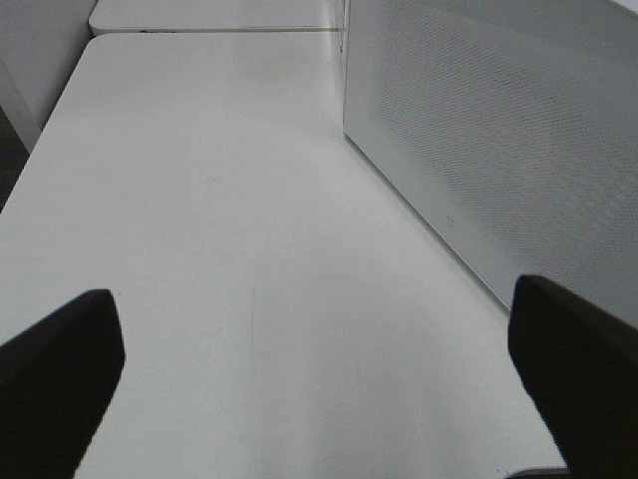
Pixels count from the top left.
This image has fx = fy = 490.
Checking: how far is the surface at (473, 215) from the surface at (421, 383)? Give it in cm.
Approximately 13.8 centimetres.
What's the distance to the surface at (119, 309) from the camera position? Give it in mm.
Its depth is about 410 millimetres.
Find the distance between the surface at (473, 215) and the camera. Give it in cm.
I'd say 39.7 centimetres.
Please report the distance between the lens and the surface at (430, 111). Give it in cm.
I'd say 39.9 centimetres.
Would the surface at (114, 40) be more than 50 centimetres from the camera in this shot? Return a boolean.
true
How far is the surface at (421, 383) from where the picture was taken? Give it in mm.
Close to 365 millimetres.
